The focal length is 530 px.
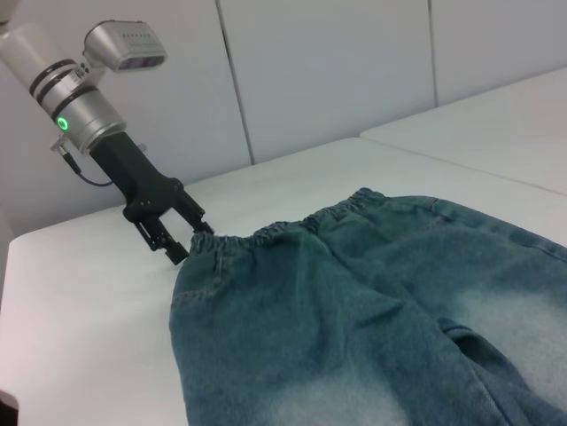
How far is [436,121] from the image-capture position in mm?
974

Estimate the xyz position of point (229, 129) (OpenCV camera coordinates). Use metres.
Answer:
(-0.101, -0.146, 0.913)

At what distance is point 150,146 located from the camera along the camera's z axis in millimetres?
874

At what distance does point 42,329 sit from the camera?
52.9 cm

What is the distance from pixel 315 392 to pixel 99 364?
0.204 meters

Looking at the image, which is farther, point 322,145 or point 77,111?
point 322,145

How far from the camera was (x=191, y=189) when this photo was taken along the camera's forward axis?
34.24 inches

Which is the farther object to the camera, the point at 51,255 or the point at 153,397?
the point at 51,255

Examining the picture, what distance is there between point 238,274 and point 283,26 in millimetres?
529

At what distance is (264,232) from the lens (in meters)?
0.567

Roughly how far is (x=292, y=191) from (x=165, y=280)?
258mm

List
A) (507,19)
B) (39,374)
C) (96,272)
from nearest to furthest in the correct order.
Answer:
(39,374) → (96,272) → (507,19)

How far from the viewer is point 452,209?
55.2 cm

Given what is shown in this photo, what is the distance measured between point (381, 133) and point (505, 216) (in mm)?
431

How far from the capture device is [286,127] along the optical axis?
949mm

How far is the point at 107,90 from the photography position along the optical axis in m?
0.825

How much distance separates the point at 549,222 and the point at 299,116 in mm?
513

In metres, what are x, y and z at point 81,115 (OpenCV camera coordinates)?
(-0.206, -0.098, 0.538)

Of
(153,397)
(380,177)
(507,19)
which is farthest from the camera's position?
(507,19)

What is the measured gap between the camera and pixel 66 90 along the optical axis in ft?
1.745

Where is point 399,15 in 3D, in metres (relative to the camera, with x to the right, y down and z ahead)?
(0.195, -0.354, 0.961)

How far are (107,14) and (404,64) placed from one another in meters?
0.520

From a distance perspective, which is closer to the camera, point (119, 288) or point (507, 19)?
point (119, 288)
